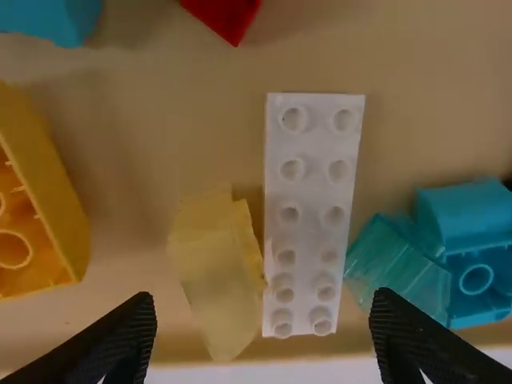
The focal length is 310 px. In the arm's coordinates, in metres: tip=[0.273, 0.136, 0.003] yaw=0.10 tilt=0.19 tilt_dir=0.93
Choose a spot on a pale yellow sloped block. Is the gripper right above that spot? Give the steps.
Pale yellow sloped block: pixel (215, 277)
Where the gripper would land: (255, 264)
Offset right in the image ≈ -0.015 m
Offset up in the image ≈ 0.015 m, ignoring height (the point only appears below the landing spot because of the viewpoint)
Image right, in the arm's axes = (cos(yaw), sin(yaw)) = (cos(0.10), sin(0.10)) = (0.995, 0.100)
Image up, in the arm's axes = (-sin(yaw), cos(yaw)) = (-0.100, 0.995)
Move = offset right * image right + offset up * image up = -0.015 * (0.995, 0.100) + 0.015 * (-0.100, 0.995) = (-0.016, 0.013) m
New position = tip + move = (0.273, 0.136) + (-0.016, 0.013) = (0.257, 0.149) m
Length of the move = sqrt((-0.016)^2 + 0.013^2) = 0.021 m
Lined up (within 0.02 m)? 0.021 >= 0.02, so no
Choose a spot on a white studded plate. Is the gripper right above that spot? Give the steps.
White studded plate: pixel (307, 208)
Where the gripper would land: (255, 264)
Offset right in the image ≈ 0.019 m
Offset up in the image ≈ 0.022 m
Image right, in the arm's axes = (cos(yaw), sin(yaw)) = (cos(0.10), sin(0.10)) = (0.995, 0.100)
Image up, in the arm's axes = (-sin(yaw), cos(yaw)) = (-0.100, 0.995)
Move = offset right * image right + offset up * image up = 0.019 * (0.995, 0.100) + 0.022 * (-0.100, 0.995) = (0.017, 0.024) m
New position = tip + move = (0.273, 0.136) + (0.017, 0.024) = (0.290, 0.160) m
Length of the move = sqrt(0.017^2 + 0.024^2) = 0.029 m
Lined up (within 0.02 m)? 0.029 >= 0.02, so no
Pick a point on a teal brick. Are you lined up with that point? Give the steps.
Teal brick: pixel (469, 212)
Where the gripper would land: (255, 264)
Offset right in the image ≈ 0.077 m
Offset up in the image ≈ 0.021 m
Image right, in the arm's axes = (cos(yaw), sin(yaw)) = (cos(0.10), sin(0.10)) = (0.995, 0.100)
Image up, in the arm's axes = (-sin(yaw), cos(yaw)) = (-0.100, 0.995)
Move = offset right * image right + offset up * image up = 0.077 * (0.995, 0.100) + 0.021 * (-0.100, 0.995) = (0.075, 0.029) m
New position = tip + move = (0.273, 0.136) + (0.075, 0.029) = (0.348, 0.165) m
Length of the move = sqrt(0.075^2 + 0.029^2) = 0.080 m
Lined up (within 0.02 m)? 0.080 >= 0.02, so no
